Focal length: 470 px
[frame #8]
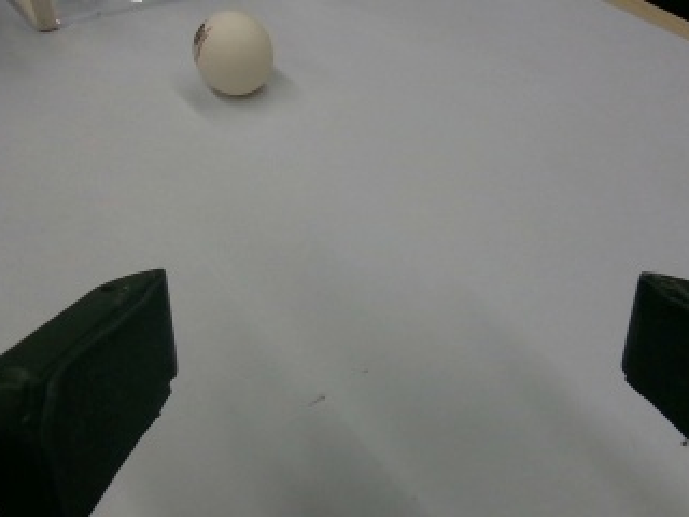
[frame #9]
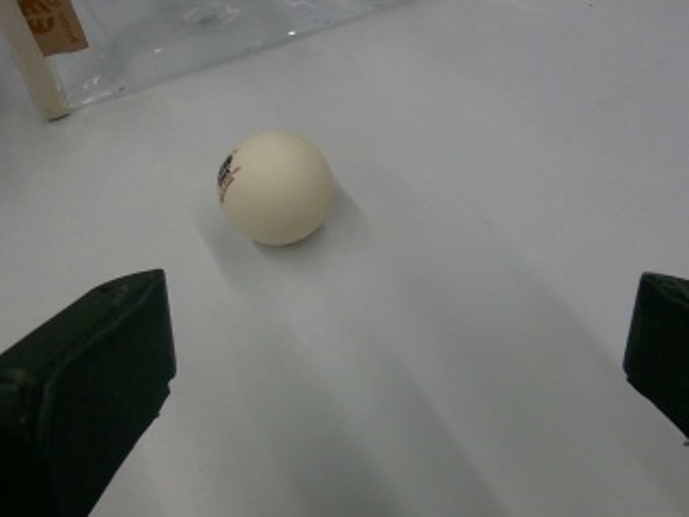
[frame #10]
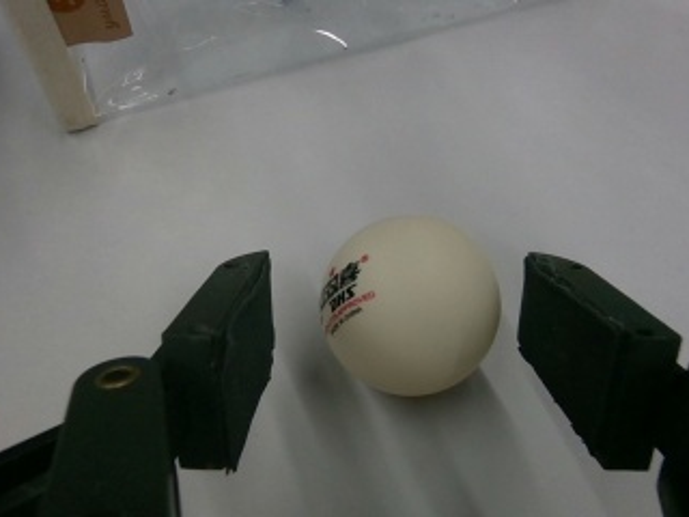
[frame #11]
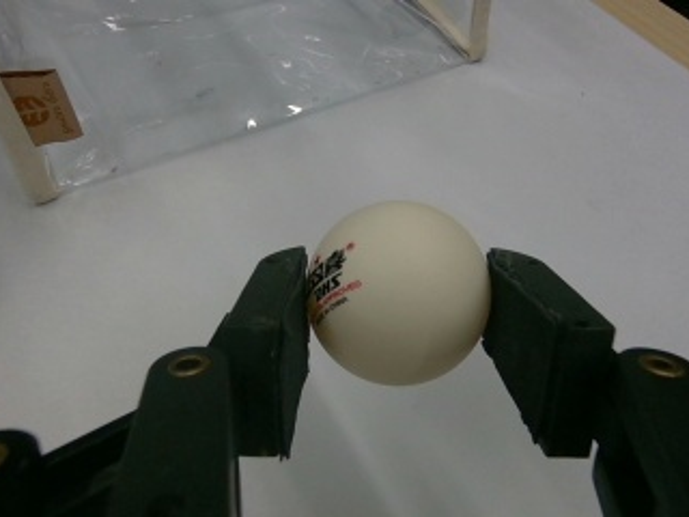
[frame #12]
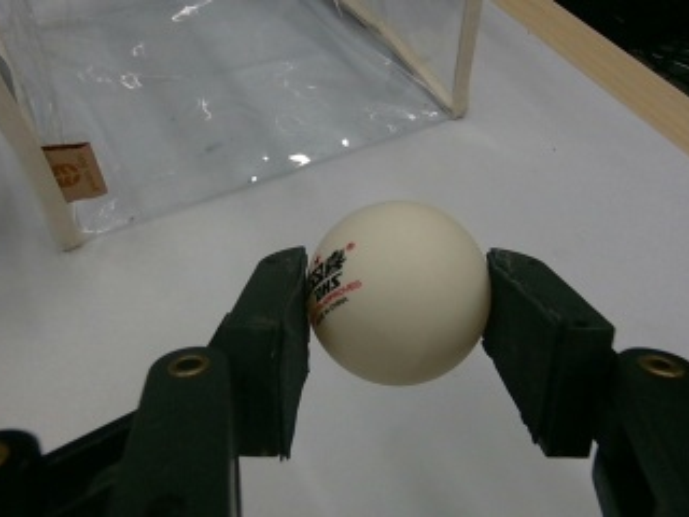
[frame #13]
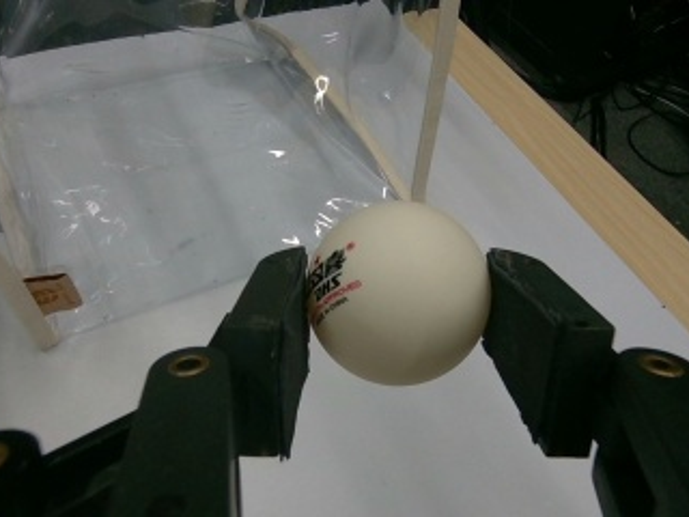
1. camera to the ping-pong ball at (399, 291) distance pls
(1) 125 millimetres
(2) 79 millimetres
2
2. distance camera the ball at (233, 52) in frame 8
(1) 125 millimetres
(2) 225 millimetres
2
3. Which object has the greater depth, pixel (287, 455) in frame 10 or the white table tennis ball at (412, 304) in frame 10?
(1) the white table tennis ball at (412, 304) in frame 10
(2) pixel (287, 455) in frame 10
2
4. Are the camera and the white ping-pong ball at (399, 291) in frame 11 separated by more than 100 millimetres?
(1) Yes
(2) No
2
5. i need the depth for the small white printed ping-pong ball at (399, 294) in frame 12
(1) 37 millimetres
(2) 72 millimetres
2
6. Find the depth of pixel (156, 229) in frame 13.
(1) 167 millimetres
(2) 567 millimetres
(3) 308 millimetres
3
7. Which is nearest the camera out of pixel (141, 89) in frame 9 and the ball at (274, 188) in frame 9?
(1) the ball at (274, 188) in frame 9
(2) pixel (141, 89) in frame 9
1
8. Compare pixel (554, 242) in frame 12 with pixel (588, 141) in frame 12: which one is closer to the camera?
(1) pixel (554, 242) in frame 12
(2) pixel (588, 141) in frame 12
1
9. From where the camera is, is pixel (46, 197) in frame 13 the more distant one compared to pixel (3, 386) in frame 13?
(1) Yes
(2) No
1
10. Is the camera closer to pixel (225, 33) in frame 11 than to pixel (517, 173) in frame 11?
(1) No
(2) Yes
1
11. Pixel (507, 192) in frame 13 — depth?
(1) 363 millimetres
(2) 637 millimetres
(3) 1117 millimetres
1
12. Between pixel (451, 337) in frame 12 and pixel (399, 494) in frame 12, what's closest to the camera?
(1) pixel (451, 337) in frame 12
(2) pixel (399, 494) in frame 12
1
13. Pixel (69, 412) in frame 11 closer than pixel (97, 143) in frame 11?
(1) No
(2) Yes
2
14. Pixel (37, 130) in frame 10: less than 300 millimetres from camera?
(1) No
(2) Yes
2
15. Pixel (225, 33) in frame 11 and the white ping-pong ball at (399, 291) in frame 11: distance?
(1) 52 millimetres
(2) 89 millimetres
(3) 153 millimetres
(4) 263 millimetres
4
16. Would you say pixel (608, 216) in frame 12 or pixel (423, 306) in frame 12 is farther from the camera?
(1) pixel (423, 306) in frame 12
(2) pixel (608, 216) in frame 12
2
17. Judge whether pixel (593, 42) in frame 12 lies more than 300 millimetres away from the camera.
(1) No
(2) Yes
2
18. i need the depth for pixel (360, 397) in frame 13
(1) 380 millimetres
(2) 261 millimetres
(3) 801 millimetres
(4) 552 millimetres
2
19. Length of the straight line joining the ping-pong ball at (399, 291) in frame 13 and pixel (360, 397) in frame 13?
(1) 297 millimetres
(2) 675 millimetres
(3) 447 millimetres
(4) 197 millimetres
4
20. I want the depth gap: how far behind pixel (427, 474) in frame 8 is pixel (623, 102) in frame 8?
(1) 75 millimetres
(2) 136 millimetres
2
